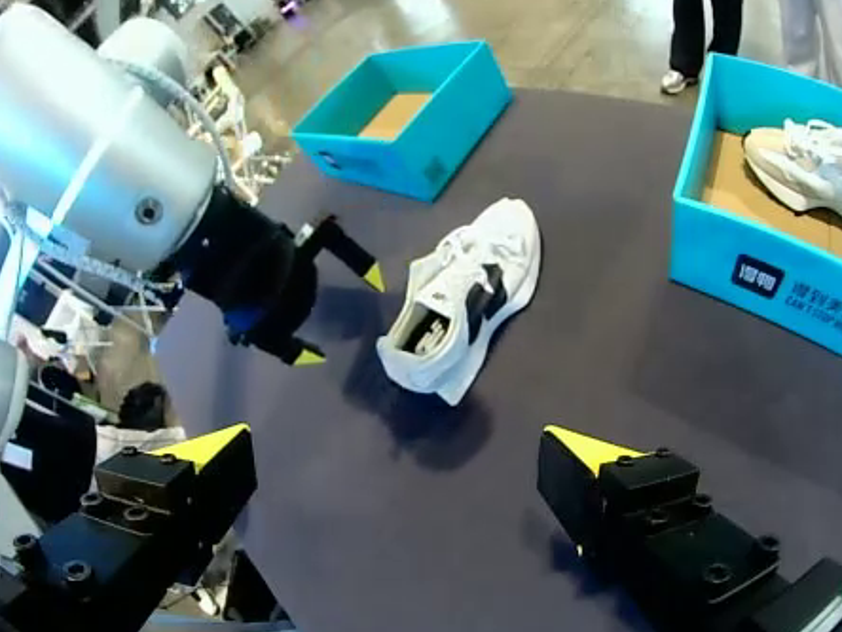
Can you estimate how wide the shoe at (478,278) actually is, in cm?
Answer: 12.9
Camera-wise, the teal shoebox at (378,124) or the shoe at (478,278), which is closer?
Answer: shoe
